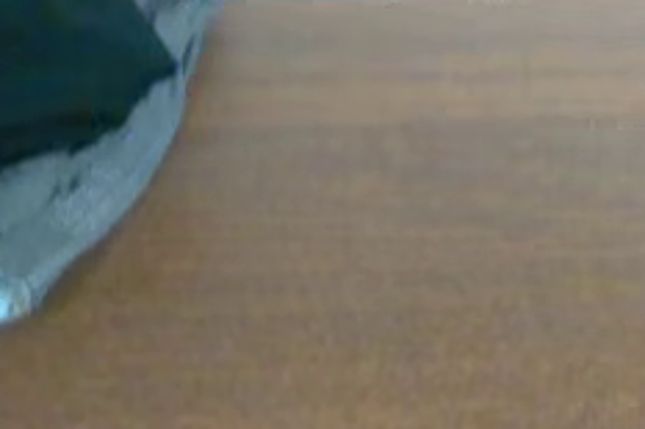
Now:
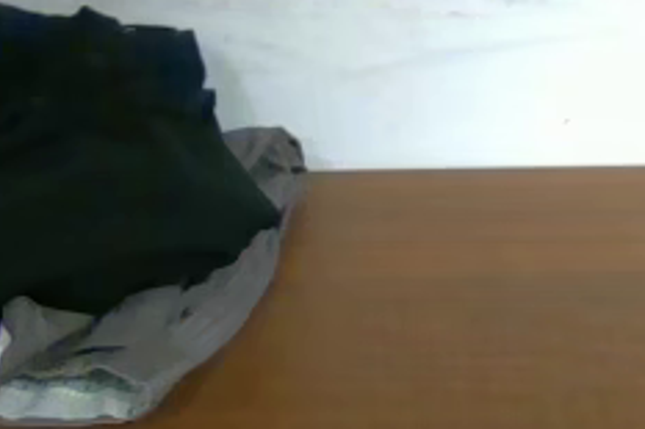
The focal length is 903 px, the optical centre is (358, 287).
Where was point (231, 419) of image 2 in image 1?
[126, 310]
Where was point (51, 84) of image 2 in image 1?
out of view
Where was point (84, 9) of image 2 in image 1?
out of view
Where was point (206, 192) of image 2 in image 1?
[86, 38]
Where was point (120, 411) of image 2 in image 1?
out of view
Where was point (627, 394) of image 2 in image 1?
[565, 270]
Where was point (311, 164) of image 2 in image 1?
out of view
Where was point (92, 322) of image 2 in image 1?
out of view
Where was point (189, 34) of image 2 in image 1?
out of view
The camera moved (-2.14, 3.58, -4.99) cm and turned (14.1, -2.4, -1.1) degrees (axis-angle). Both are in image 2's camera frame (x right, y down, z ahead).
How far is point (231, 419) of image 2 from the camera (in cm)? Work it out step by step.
Same point in image 1: (126, 310)
Lens distortion: small
With the camera's turn undone = (126, 310) rotated by (-14.1, 2.4, 1.1) degrees = (156, 533)
Shift in y = 533 - 419 = 114 px
Pixels from centre = 533 - 287 = 246 px
Depth = (focal length · move down - pixels from centre · move ahead) / shift = (903 · 3.58 - 246 · (-4.99)) / 114 = (3232.74 - (-1227.54)) / 114 = 4460.28 / 114 = 39.1 cm
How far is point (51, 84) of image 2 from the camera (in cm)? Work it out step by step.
Same point in image 1: out of view, so can't triangulate
Depth by eye ≈ 49.6 cm
